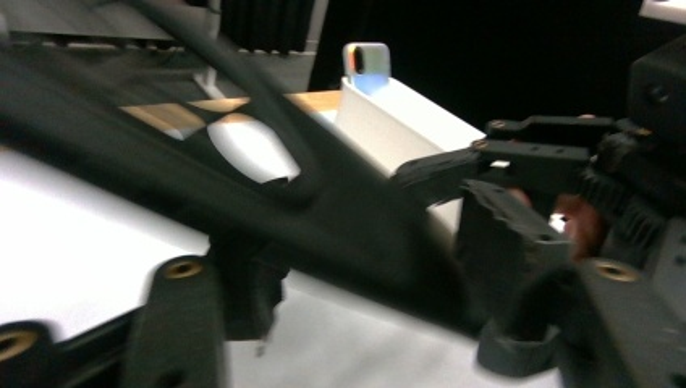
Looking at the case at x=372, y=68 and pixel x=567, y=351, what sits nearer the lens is pixel x=567, y=351.
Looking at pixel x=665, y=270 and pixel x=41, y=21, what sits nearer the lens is pixel x=665, y=270.
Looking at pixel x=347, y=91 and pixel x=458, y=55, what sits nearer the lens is pixel x=347, y=91.
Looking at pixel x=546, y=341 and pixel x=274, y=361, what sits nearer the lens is pixel x=546, y=341.
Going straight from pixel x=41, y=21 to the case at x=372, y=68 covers 147.3 cm.
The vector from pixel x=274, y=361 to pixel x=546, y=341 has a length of 18.9 cm.
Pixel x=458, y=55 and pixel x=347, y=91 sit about 74.3 cm from each other.
